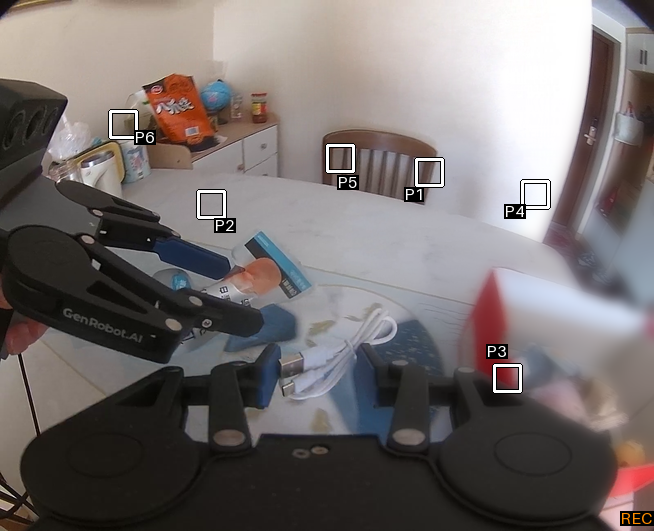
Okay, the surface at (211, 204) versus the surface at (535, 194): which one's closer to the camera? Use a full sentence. In the depth comparison of the surface at (211, 204) and the surface at (535, 194), the closer one is the surface at (211, 204).
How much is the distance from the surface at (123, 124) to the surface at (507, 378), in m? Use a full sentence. The surface at (507, 378) lies at a distance from the surface at (123, 124) of about 1.145 m.
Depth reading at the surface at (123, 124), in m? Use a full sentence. The surface at (123, 124) has a depth from the camera of 0.763 m.
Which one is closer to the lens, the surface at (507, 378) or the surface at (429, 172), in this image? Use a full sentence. Looking at the surface at (507, 378) and the surface at (429, 172), what sits nearer the lens is the surface at (507, 378).
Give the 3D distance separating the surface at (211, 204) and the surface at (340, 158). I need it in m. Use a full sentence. distance from the surface at (211, 204) to the surface at (340, 158) is roughly 0.709 m
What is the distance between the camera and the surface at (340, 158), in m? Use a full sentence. The image puts the surface at (340, 158) at a depth of 1.141 m.
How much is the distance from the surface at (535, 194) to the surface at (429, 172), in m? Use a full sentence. The surface at (535, 194) and the surface at (429, 172) are 0.491 m apart.
